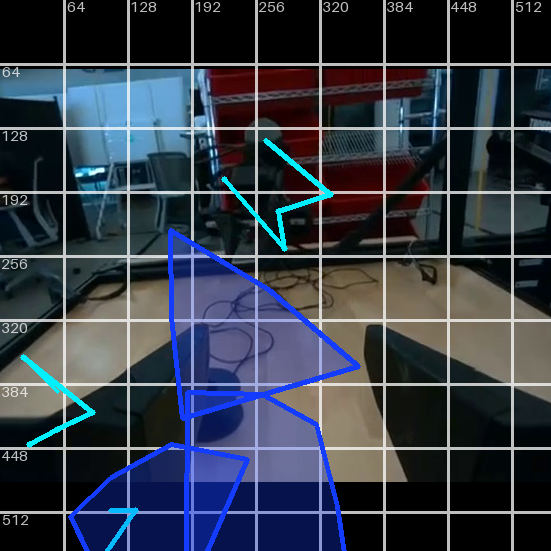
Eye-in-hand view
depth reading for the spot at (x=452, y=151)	663 mm
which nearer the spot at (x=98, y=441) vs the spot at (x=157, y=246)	The spot at (x=98, y=441)
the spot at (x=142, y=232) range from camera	3782 mm
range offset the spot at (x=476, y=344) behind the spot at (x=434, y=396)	368 mm
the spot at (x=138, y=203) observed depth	3795 mm
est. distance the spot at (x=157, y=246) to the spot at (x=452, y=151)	2930 mm
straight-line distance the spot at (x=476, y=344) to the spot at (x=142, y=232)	3743 mm
